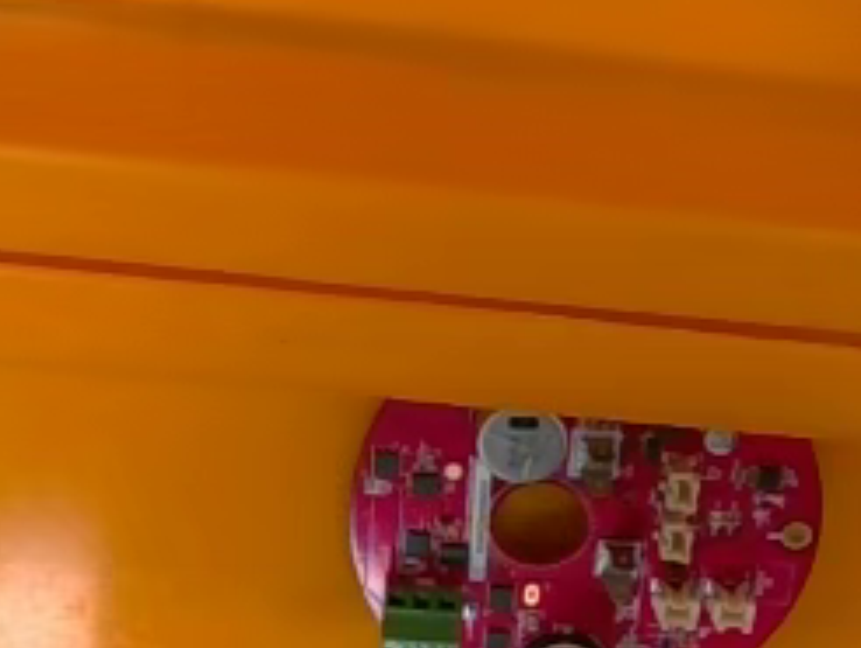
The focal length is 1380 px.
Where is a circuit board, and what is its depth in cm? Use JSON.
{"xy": [460, 558], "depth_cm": 27.3}
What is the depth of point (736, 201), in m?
0.195
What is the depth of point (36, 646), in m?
0.280
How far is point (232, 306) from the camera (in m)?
0.185
